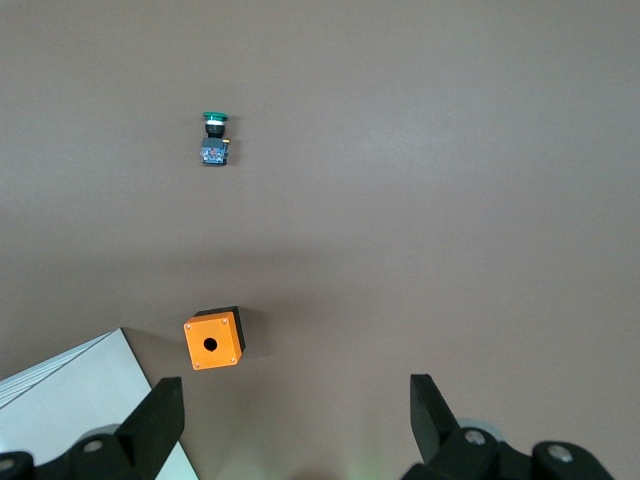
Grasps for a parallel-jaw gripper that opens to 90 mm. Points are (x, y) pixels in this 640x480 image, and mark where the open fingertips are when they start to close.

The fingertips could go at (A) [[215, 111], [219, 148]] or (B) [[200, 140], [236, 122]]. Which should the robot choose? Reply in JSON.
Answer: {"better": "B", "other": "finger_hits_object"}

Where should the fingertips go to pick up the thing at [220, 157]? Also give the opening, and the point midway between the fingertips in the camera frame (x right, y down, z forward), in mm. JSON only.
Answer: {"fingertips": [[201, 137], [237, 141]], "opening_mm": 58, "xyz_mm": [-165, -163, 616]}

